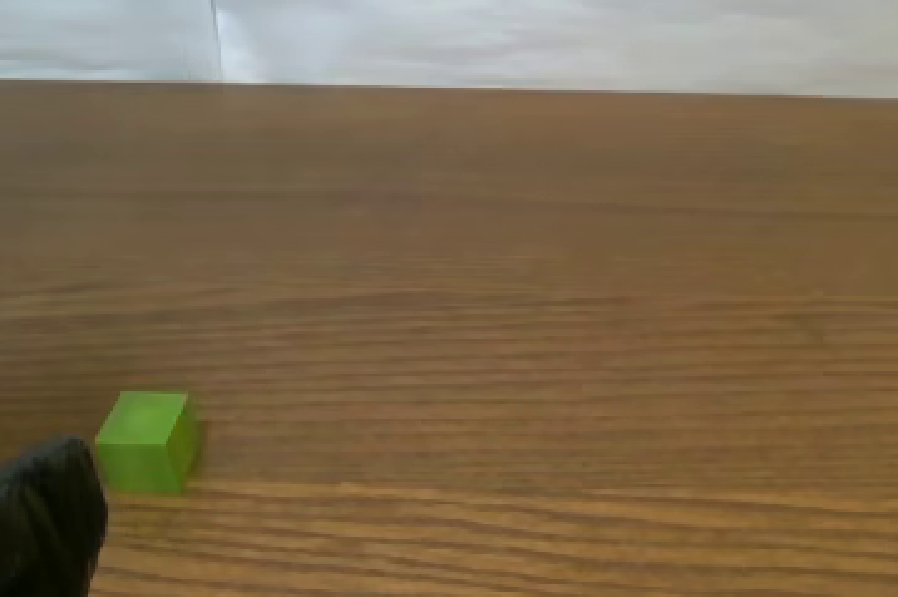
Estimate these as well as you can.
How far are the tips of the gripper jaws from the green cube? 24.5 cm
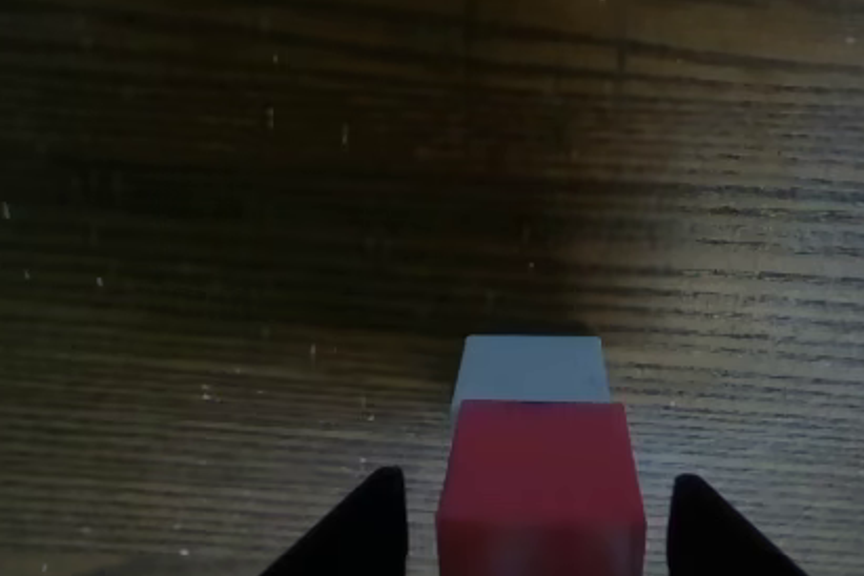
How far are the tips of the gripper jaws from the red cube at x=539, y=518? 1.5 cm
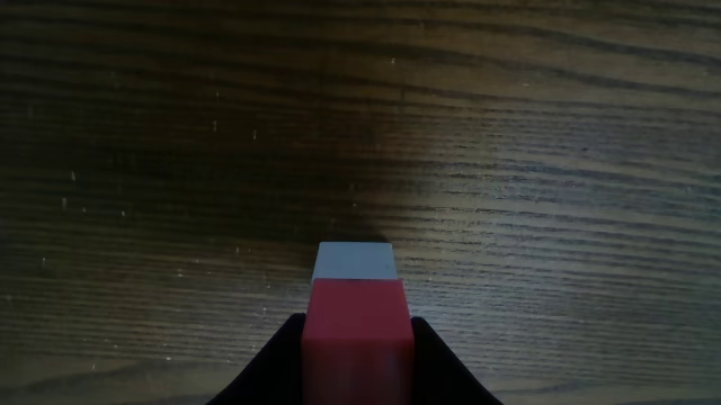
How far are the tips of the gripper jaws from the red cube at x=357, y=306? 1.0 cm
